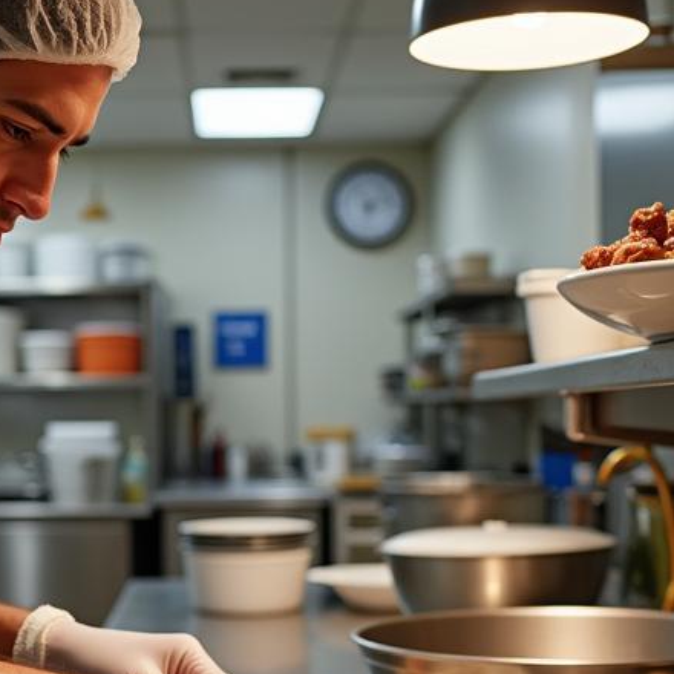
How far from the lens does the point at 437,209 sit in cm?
792

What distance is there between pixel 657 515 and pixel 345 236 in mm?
5209

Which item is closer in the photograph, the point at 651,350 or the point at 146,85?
the point at 651,350

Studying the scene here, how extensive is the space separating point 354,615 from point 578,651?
4.53 feet

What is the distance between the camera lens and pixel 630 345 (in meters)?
2.05

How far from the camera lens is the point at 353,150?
26.4ft

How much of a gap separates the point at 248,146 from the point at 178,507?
2.32 m

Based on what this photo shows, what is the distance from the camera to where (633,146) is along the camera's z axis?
9.97 ft

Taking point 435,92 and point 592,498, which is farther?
point 435,92

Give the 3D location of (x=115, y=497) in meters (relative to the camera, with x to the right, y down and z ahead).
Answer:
(-1.02, 0.74, 6.59)

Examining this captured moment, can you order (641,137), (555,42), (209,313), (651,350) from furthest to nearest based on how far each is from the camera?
(209,313) > (641,137) > (555,42) > (651,350)

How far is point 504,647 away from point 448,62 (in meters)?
0.79

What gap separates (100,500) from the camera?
6.53 m

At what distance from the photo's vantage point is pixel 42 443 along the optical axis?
7.18m

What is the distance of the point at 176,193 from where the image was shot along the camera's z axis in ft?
26.1

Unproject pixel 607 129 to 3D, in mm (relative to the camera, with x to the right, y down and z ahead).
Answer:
(575, -440, 3274)

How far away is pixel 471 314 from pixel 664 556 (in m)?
3.63

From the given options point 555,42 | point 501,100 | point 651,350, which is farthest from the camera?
point 501,100

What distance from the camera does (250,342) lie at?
7874mm

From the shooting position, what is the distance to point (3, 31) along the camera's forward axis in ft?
4.37

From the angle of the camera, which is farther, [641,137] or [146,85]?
[146,85]

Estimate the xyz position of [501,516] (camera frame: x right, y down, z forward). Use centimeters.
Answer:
(35, 39, 315)

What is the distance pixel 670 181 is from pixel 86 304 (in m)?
5.07
